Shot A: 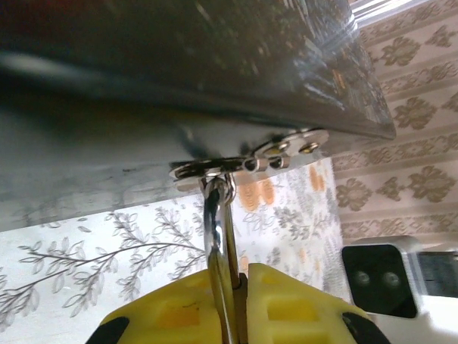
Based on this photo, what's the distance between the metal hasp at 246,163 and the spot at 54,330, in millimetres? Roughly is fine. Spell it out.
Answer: one hundred three millimetres
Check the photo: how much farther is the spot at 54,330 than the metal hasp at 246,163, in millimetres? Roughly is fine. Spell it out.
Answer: thirty-four millimetres
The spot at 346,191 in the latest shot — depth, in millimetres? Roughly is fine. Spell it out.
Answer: six hundred ten millimetres
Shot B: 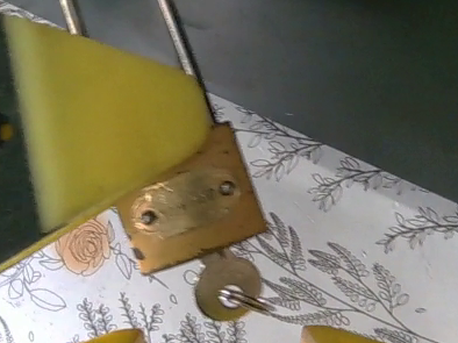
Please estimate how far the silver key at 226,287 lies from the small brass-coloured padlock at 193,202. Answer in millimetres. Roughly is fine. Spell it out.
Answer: twenty-two millimetres
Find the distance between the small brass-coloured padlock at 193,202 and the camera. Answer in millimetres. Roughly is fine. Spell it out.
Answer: ninety-four millimetres
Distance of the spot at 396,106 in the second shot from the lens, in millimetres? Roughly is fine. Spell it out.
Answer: one hundred twenty-one millimetres
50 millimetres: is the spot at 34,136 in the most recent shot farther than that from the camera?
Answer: yes
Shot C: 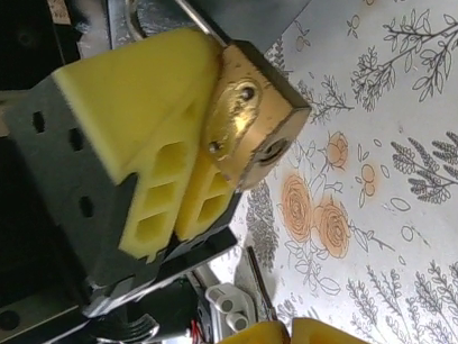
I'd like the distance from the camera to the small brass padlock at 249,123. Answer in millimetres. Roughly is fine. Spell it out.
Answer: one hundred five millimetres
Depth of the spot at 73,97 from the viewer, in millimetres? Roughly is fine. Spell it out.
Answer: one hundred thirteen millimetres
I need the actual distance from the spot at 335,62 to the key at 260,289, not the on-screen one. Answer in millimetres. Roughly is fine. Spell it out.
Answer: one hundred eighty-two millimetres
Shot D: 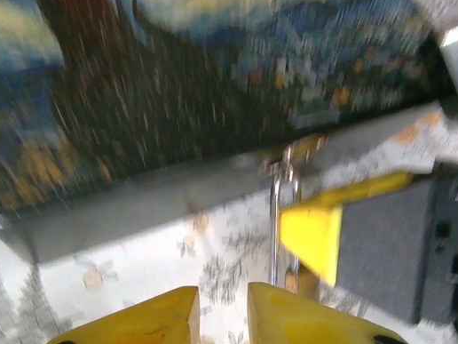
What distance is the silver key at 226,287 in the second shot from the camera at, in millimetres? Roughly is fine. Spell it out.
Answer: one hundred one millimetres
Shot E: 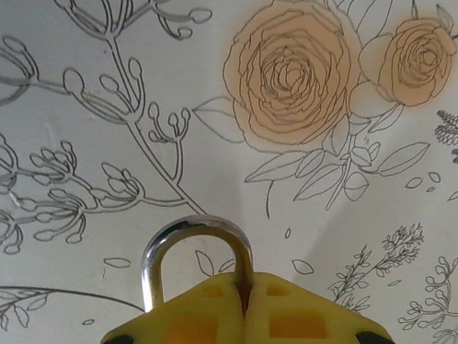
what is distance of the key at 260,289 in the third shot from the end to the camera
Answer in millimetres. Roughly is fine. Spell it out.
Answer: three hundred seventeen millimetres
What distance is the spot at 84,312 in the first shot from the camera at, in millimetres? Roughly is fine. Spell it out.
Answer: one hundred twenty-five millimetres
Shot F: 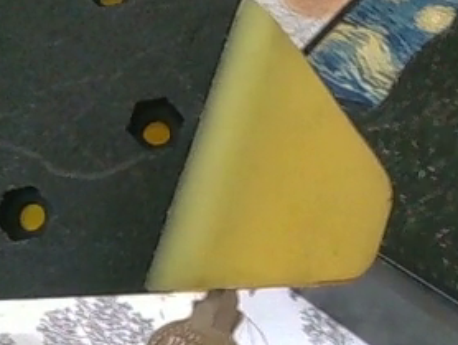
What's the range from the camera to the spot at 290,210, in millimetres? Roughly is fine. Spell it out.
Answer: eighty-one millimetres
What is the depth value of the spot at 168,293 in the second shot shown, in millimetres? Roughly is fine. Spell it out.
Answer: one hundred eighty-nine millimetres
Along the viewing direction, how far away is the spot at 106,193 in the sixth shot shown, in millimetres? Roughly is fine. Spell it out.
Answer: seventy-one millimetres
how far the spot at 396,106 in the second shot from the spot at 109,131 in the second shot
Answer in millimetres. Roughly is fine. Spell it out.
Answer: seventy-nine millimetres
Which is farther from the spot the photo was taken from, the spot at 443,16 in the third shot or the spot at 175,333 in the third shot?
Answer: the spot at 175,333 in the third shot
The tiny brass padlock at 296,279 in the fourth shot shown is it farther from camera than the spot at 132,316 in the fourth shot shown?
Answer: yes
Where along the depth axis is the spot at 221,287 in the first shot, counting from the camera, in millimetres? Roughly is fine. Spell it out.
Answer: seventy millimetres
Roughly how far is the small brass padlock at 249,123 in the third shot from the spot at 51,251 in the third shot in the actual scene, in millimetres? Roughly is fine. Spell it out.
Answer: eighty millimetres
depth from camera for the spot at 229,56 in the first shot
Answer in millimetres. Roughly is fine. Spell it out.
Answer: fifty-two millimetres
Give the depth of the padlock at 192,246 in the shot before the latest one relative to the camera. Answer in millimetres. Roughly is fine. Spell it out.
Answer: one hundred three millimetres
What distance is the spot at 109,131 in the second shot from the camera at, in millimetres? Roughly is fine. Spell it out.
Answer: seventy-eight millimetres
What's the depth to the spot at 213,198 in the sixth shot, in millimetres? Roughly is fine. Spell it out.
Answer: seventy-three millimetres
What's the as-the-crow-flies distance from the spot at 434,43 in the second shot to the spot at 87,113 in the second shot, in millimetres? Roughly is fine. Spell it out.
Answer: seventy millimetres
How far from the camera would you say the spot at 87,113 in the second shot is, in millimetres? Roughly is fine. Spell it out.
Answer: seventy-six millimetres
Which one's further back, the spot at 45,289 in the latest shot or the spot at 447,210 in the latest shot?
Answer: the spot at 447,210 in the latest shot
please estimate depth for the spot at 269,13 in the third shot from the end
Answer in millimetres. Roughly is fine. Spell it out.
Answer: one hundred sixty millimetres
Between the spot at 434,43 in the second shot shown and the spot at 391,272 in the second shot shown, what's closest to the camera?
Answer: the spot at 434,43 in the second shot shown
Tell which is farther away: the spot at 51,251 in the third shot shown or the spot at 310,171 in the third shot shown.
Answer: the spot at 310,171 in the third shot shown
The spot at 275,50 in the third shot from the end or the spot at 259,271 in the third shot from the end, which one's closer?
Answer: the spot at 275,50 in the third shot from the end
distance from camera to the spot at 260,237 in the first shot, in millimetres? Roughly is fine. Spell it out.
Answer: two hundred seventy-three millimetres
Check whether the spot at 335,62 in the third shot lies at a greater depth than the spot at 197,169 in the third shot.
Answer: yes
